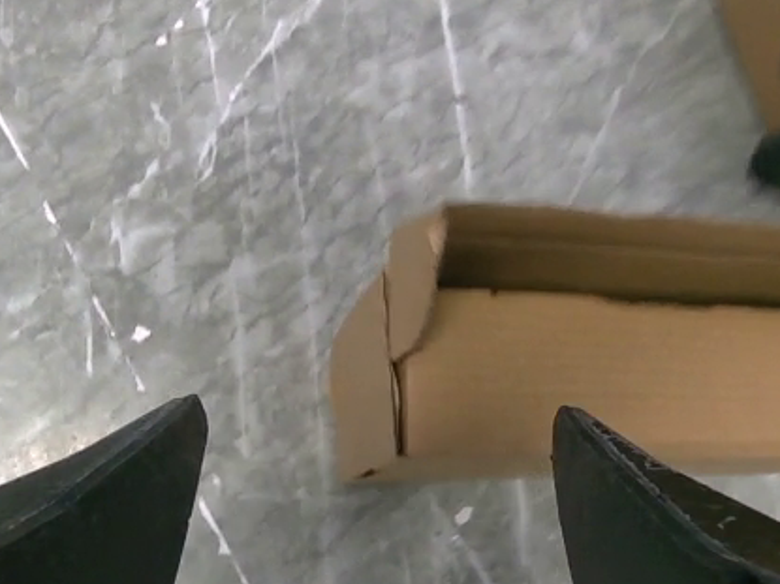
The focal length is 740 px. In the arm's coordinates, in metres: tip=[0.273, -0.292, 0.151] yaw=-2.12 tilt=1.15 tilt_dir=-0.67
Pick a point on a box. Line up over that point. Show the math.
Box: at (728, 344)
Going straight down, the gripper lands at: (291, 463)
Gap right in the image ≈ 0.122 m
Gap up in the image ≈ 0.035 m
Image right, in the arm's axes = (cos(yaw), sin(yaw)) = (cos(-2.12), sin(-2.12)) = (-0.522, -0.853)
Image up, in the arm's axes = (-sin(yaw), cos(yaw)) = (0.853, -0.522)
Move = gap right · image right + gap up · image up = 0.122 · (-0.522, -0.853) + 0.035 · (0.853, -0.522) = (-0.034, -0.122) m
New position = tip + move = (0.273, -0.292) + (-0.034, -0.122) = (0.239, -0.414) m
Length of the move = √((-0.034)² + (-0.122)²) = 0.127 m
Already lined up (within 0.02 m)? 0.127 ≥ 0.02, so no
